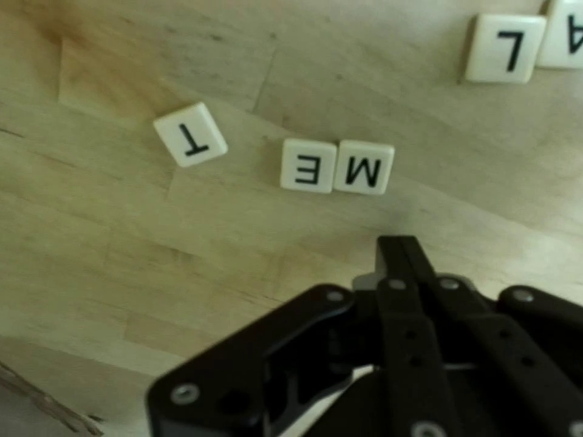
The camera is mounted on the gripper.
Q: Please tell me the depth of the tile located at (580, 33) as seen from the camera. Answer in mm.
A: 122 millimetres
Q: What's the distance from my viewpoint to the surface at (469, 250)? Answer in mm.
A: 176 millimetres
Q: Let me know whether the surface at (554, 21) is farther from the camera than 60 millimetres. (yes/no)
A: yes
Q: For this image, determine the depth of the surface at (410, 307). Answer in mm.
A: 112 millimetres
Q: the surface at (539, 352) vs the surface at (467, 237), which is further away
A: the surface at (467, 237)
